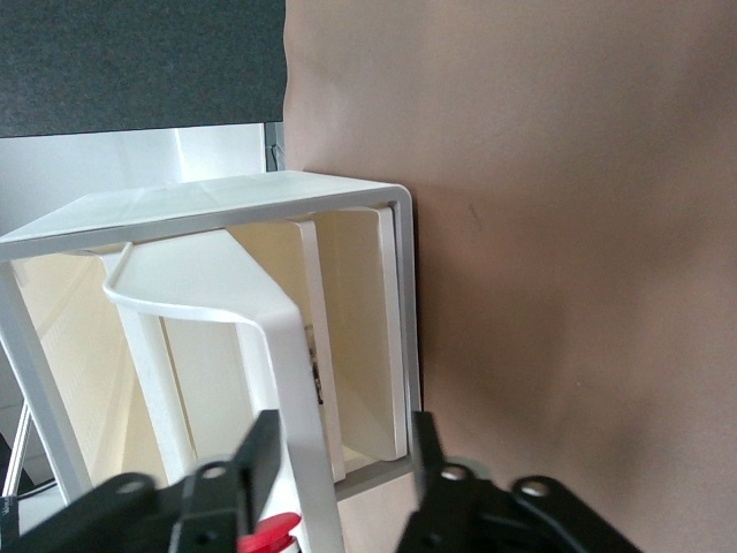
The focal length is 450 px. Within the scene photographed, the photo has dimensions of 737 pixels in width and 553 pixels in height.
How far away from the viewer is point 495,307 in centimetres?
29.4

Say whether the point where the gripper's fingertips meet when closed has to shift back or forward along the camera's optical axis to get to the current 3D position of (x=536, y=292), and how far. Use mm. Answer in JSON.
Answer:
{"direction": "forward", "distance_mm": 92}

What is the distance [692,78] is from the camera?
161 mm

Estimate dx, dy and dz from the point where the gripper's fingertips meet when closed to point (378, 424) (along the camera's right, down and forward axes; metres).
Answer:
(0.017, 0.092, 0.318)

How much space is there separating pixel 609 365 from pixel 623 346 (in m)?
0.01

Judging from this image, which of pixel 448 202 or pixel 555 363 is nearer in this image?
pixel 555 363

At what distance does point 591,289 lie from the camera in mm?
219

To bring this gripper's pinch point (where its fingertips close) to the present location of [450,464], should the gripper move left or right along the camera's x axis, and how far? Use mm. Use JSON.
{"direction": "right", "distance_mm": 31}

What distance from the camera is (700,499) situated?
0.609ft

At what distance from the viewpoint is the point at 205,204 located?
0.34 m

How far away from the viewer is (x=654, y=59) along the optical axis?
0.564 ft

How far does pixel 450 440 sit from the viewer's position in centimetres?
38.7

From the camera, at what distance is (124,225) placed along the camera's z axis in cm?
28.5

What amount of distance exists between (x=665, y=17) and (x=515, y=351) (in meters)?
0.19

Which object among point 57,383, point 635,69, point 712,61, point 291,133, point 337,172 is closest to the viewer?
point 712,61

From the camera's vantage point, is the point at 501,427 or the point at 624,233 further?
the point at 501,427

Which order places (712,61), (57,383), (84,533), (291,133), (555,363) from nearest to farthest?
(84,533), (712,61), (555,363), (57,383), (291,133)

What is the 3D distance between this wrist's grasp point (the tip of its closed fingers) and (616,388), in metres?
0.14

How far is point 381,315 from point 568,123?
24.7cm

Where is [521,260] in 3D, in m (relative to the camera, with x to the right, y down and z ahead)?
(0.088, -0.012, 0.263)

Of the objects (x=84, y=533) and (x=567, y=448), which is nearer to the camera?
(x=84, y=533)

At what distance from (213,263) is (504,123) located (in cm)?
17.8

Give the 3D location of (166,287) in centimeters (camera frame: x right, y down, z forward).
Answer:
(-8.6, 0.3, 18.5)

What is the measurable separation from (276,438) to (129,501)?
5.6 cm

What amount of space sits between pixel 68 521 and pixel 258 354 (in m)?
0.07

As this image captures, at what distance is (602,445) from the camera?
23.0cm

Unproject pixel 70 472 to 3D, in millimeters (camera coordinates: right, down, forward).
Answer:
(-216, 137, 317)
